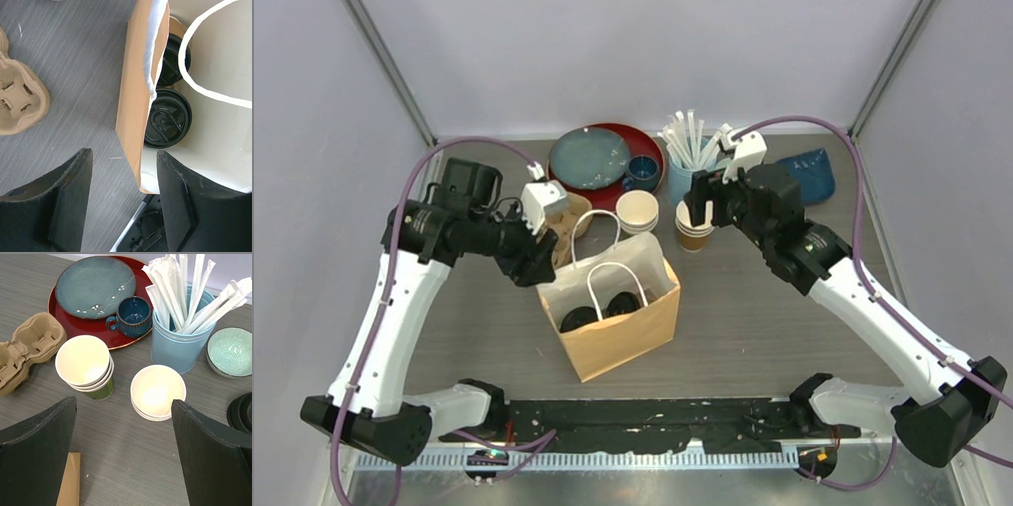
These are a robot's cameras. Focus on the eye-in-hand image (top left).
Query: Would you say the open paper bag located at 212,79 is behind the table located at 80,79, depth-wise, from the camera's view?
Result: No
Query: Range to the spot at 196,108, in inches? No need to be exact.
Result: Somewhere near 12 in.
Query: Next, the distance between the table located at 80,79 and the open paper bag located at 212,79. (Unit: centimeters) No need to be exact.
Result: Looks like 23 cm.
